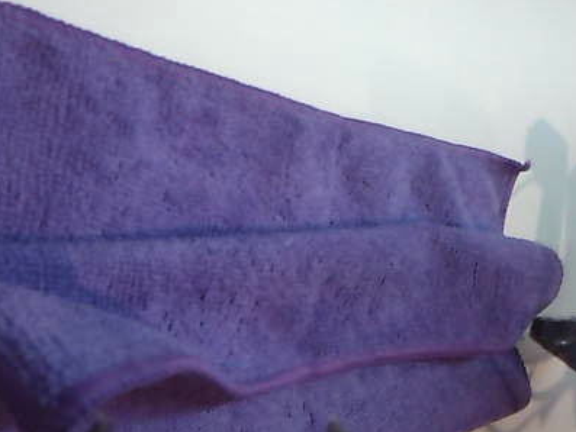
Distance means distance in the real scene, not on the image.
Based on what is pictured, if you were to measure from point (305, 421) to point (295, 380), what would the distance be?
0.01 m

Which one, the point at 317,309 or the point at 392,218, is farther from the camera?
the point at 392,218

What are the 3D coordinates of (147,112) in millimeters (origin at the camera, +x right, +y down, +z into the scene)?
(-39, -29, 182)

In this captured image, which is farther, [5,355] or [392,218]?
[392,218]

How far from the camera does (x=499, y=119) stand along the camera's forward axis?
1.141 ft

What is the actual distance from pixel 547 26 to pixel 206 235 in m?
0.28

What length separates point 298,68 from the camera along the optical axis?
230 millimetres

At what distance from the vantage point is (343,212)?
25.0 cm

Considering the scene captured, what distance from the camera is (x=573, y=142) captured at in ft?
1.40

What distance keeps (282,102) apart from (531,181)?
217mm

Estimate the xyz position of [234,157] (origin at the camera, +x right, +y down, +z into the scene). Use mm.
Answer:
(-17, -19, 208)

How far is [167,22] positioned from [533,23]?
25.4 cm

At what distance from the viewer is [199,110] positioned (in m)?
0.20

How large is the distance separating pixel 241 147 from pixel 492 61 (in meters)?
0.18

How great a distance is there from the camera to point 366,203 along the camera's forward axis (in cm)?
25.9

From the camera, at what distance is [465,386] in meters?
0.31

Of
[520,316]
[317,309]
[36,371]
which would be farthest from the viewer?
[520,316]

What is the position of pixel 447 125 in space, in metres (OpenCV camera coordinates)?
(0.075, -0.043, 0.309)

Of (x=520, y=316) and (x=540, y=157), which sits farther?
(x=540, y=157)

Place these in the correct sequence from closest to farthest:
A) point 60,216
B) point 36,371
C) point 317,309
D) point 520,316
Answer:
point 36,371 < point 60,216 < point 317,309 < point 520,316

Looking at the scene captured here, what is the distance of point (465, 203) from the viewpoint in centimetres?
31.0

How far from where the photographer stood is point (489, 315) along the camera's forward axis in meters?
0.32

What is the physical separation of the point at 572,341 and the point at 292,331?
0.18 meters
